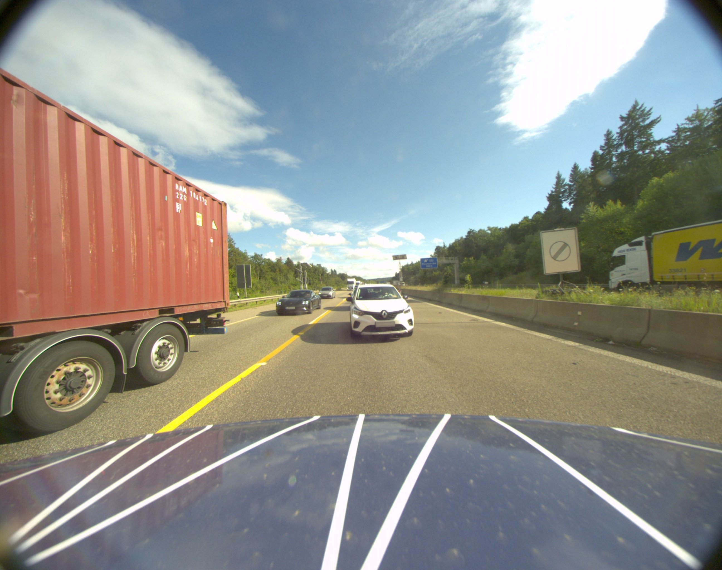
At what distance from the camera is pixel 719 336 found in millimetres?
4428

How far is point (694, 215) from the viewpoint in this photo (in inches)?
764

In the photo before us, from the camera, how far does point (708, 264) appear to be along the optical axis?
1277 cm

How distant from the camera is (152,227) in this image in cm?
414

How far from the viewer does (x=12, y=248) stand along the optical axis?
97.1 inches

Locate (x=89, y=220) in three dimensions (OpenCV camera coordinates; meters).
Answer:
(-3.41, -0.84, 3.17)

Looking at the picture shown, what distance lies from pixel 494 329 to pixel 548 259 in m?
3.43

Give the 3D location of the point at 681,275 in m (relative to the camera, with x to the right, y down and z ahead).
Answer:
(17.56, -0.68, 13.96)

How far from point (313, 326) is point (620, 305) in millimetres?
9639

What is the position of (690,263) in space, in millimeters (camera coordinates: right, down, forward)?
(18010, -1329, 13924)

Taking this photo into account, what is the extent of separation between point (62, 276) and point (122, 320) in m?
0.90

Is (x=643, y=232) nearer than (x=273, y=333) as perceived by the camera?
No

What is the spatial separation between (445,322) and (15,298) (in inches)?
420

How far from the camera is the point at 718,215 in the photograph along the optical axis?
20904 mm

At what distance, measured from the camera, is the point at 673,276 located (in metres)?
14.3

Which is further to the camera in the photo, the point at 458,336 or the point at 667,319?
the point at 458,336

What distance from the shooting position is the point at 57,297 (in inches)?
110

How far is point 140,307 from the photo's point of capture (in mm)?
3833

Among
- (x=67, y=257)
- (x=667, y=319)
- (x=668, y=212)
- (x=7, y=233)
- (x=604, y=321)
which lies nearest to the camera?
(x=7, y=233)

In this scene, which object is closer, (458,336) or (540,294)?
(458,336)

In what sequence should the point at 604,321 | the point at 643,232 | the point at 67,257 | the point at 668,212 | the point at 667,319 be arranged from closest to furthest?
1. the point at 67,257
2. the point at 667,319
3. the point at 604,321
4. the point at 668,212
5. the point at 643,232

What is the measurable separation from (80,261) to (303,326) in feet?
26.2

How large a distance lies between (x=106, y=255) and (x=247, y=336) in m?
5.99
